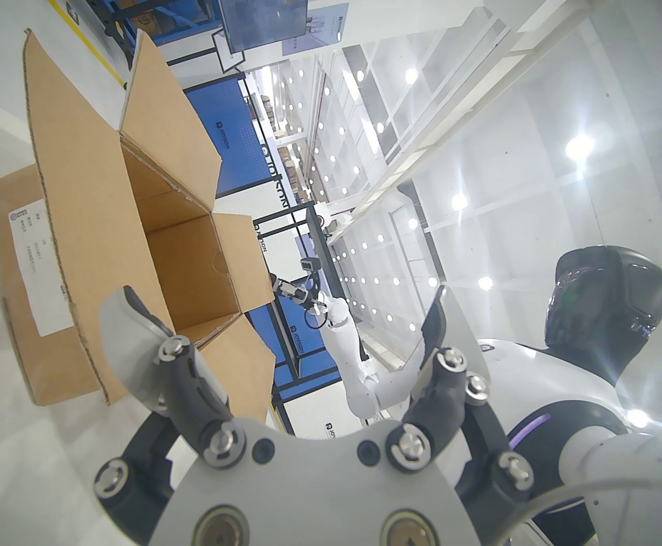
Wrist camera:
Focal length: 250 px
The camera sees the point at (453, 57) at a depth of 3.67 m.
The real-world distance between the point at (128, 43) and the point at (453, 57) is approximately 4.45 m.
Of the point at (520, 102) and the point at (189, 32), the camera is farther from the point at (520, 102).
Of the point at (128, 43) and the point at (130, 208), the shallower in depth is the point at (130, 208).
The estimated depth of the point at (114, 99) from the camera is 1.87 m.
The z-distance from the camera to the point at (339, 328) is 0.79 m.
